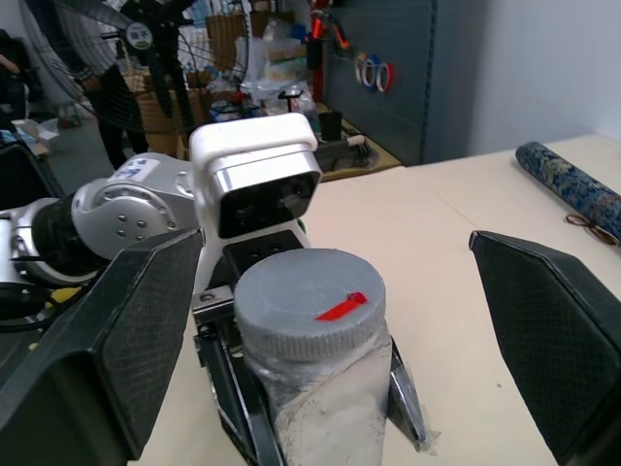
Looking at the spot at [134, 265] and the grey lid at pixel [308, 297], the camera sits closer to the spot at [134, 265].
